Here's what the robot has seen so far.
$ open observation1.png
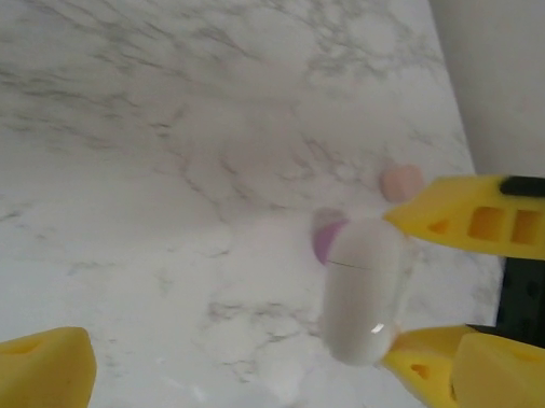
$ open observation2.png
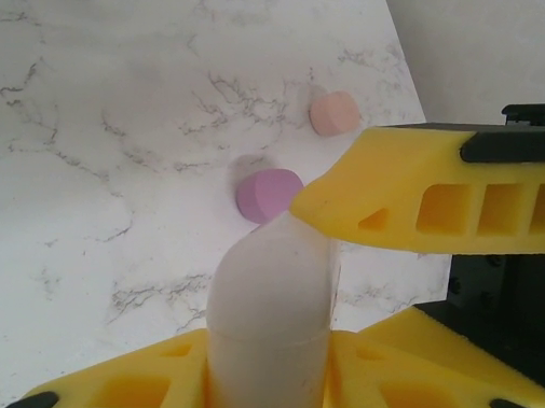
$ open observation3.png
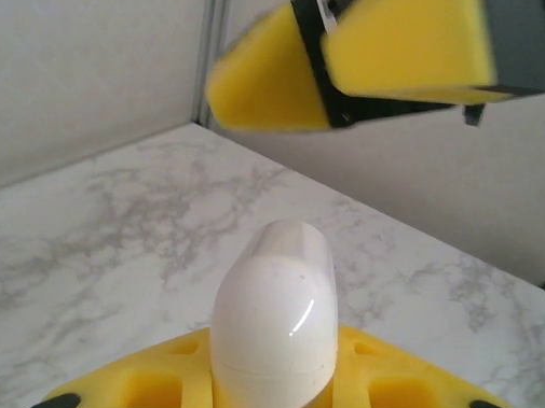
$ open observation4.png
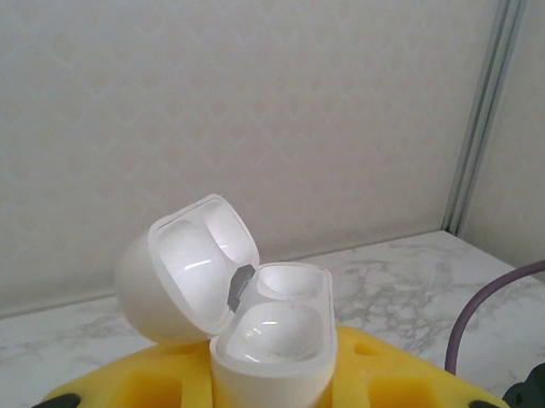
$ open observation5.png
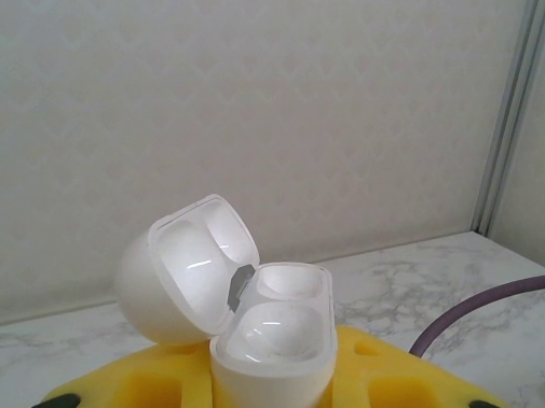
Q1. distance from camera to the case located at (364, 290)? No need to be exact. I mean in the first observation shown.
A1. ~4 inches

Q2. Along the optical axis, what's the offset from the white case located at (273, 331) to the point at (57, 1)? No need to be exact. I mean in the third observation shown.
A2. ~19 inches

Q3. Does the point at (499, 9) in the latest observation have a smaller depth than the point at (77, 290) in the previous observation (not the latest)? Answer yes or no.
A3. no

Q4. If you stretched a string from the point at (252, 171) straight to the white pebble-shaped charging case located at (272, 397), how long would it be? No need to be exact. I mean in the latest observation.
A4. ~24 inches

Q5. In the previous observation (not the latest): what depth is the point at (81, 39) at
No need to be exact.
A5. ~19 inches

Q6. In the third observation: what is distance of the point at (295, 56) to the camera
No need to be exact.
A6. ~7 inches

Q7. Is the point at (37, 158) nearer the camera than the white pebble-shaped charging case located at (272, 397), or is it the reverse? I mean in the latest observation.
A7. the white pebble-shaped charging case located at (272, 397)

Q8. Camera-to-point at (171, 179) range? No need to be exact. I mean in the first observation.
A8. ~11 inches

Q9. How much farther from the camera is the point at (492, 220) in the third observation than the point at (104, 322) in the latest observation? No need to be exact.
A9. 5 inches

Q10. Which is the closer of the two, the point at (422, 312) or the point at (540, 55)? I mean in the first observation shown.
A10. the point at (422, 312)

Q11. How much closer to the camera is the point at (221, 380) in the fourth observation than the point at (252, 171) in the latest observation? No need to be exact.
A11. 24 inches

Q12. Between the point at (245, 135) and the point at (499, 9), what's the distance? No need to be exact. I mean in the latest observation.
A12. ~21 inches

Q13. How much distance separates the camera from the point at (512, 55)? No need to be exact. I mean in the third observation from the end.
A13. ~4 inches

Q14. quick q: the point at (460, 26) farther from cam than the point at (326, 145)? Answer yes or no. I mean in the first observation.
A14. yes

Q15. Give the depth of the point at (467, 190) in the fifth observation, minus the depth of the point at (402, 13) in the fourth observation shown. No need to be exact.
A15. 9 inches

